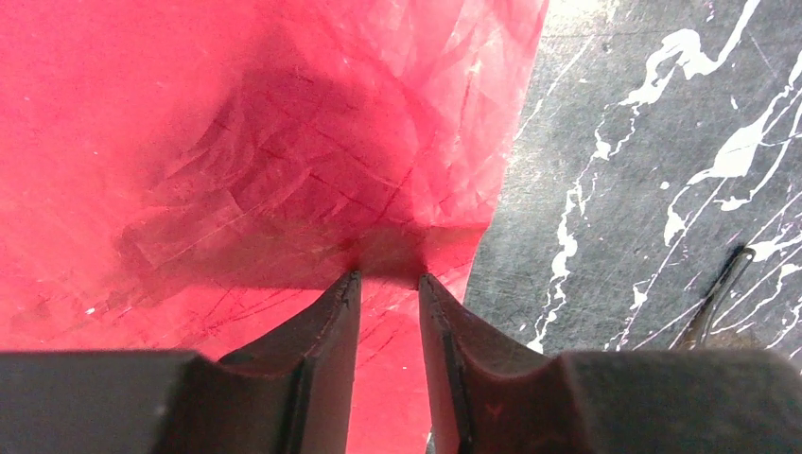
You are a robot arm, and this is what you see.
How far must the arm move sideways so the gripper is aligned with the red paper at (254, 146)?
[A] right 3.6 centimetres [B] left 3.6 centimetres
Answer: B
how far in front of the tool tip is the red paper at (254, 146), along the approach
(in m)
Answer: 0.009 metres
